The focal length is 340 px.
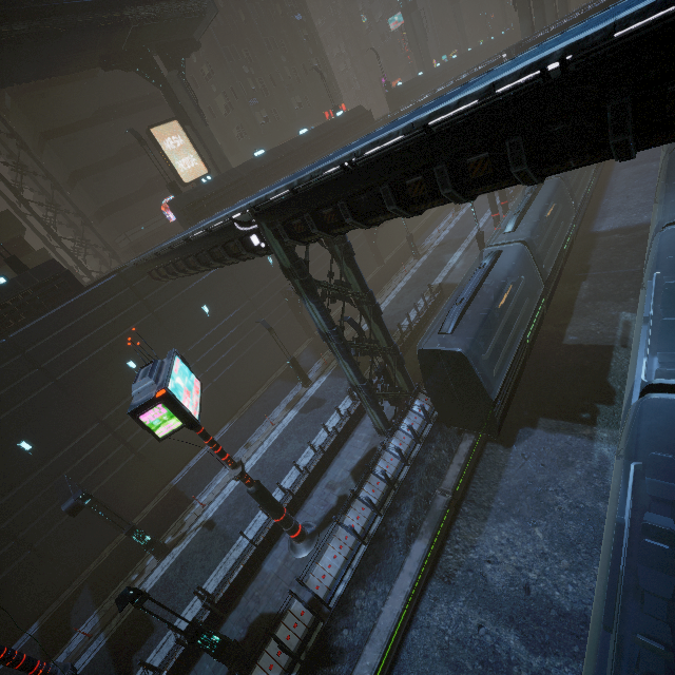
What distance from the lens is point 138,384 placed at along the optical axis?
9219mm

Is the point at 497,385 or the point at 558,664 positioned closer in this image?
the point at 558,664

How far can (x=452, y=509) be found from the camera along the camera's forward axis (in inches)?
523

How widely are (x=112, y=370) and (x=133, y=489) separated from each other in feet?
24.1

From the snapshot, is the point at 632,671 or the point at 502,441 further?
the point at 502,441

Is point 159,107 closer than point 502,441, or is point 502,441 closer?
point 502,441

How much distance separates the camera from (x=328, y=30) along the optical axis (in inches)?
2763

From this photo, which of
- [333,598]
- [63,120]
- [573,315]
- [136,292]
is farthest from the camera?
[63,120]

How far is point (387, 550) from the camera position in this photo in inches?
510

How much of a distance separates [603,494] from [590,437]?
239cm

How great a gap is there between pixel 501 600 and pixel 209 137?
31817 millimetres

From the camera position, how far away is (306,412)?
21.0 meters

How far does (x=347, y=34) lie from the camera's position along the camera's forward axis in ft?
225

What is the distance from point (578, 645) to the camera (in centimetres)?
916

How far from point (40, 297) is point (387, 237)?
98.8 ft

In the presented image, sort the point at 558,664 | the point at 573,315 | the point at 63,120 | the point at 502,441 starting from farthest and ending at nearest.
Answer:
1. the point at 63,120
2. the point at 573,315
3. the point at 502,441
4. the point at 558,664

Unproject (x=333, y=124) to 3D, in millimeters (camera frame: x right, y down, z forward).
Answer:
(-351, -20209, 32094)

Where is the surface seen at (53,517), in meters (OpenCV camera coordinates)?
(-14.79, 9.36, 17.56)

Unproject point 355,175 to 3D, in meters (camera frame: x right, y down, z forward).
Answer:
(0.41, -3.61, 7.52)

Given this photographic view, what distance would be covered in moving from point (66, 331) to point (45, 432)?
5312 millimetres

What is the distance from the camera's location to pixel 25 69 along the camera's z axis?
19172mm

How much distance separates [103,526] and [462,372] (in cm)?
2148

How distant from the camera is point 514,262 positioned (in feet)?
55.5
